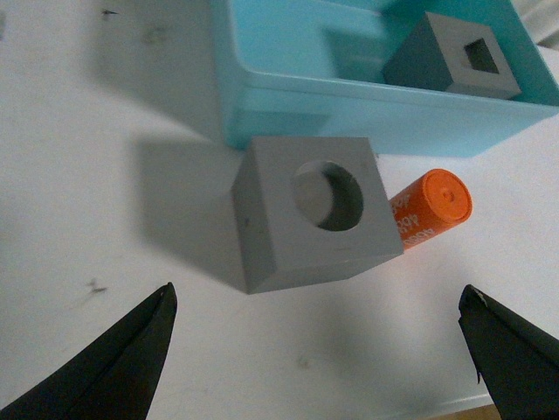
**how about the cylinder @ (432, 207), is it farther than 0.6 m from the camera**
no

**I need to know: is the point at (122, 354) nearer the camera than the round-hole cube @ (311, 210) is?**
yes

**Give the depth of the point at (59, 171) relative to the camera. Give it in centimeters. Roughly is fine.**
~26 cm

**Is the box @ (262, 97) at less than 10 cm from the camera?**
no

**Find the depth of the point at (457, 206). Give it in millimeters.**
~251 mm

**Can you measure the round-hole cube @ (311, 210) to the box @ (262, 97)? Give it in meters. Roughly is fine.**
~0.08 m

